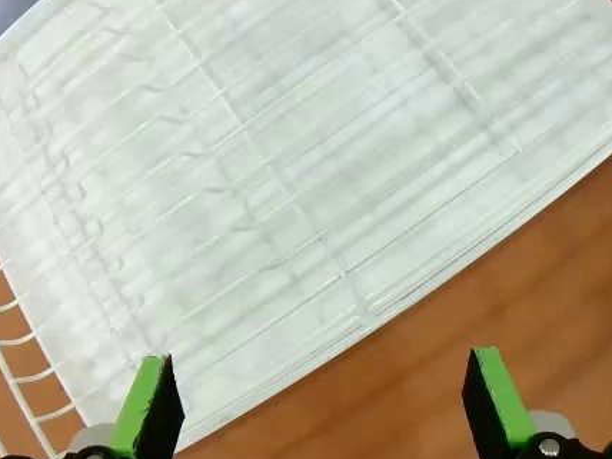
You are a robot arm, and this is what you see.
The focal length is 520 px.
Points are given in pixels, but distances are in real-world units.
**Question:** distance the spot at (x=481, y=366) and the spot at (x=235, y=23)
**Answer:** approximately 26.0 cm

**Question:** distance the spot at (x=362, y=229) and the spot at (x=398, y=29)
**Answer:** approximately 12.3 cm

**Question:** distance the spot at (x=176, y=226) and the spot at (x=116, y=160)
**Answer:** approximately 6.0 cm

**Question:** Depth estimate for the spot at (x=481, y=366), please.
**Answer:** approximately 13.0 cm

**Question:** depth from camera for the spot at (x=398, y=29)
**Answer:** approximately 29.4 cm

**Question:** the spot at (x=362, y=229) further than 20 cm from cam
(Y/N)
**Answer:** Y

**Question:** Give me the depth of the spot at (x=176, y=226).
**Answer:** approximately 30.1 cm

